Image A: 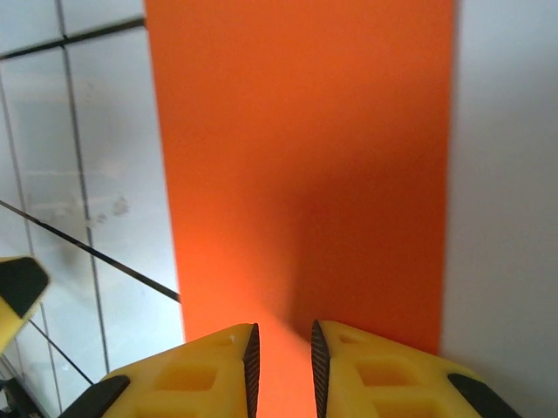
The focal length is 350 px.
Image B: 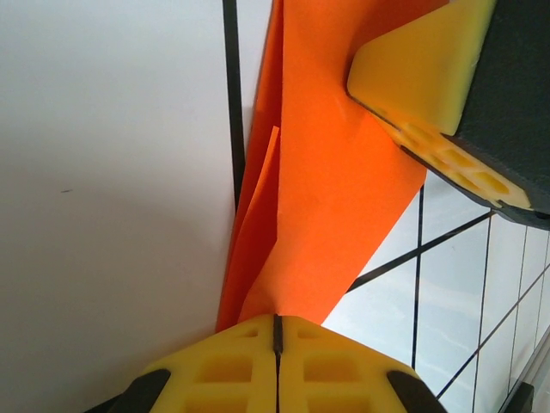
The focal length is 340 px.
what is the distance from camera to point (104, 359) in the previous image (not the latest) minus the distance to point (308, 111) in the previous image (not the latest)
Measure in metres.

0.118 meters.

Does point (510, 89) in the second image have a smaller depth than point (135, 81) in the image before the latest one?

Yep.

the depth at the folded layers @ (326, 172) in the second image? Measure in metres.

0.107 meters.

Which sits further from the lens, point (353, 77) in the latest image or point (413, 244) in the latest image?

Point (413, 244) in the latest image.

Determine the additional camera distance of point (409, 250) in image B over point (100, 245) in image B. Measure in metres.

0.086 meters.

